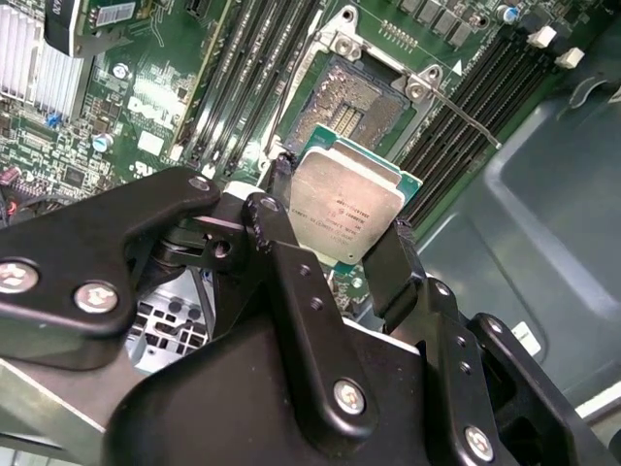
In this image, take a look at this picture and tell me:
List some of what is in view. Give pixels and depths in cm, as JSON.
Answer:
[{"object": "cpu", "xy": [344, 206], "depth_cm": 14.5}]

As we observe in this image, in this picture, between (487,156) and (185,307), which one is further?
(185,307)

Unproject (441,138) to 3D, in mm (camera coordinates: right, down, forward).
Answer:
(78, -55, 226)

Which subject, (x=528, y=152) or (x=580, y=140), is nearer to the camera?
(x=580, y=140)

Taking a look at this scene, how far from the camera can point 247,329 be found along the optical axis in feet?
0.246

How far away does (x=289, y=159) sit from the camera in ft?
0.488

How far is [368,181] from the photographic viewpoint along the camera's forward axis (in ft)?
0.460

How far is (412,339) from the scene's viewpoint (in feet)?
0.345

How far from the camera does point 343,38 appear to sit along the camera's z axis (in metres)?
0.194

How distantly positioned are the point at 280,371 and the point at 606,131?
0.195 meters

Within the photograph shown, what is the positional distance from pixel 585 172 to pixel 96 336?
0.680 ft

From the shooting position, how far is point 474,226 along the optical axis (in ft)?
0.746

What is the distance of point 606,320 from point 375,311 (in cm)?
8.6

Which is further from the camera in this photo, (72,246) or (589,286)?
(589,286)

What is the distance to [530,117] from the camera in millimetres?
223

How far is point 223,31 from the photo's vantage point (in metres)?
0.191

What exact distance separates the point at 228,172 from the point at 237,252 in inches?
5.26

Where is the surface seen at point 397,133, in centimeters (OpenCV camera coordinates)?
(5.2, -5.7, 22.6)
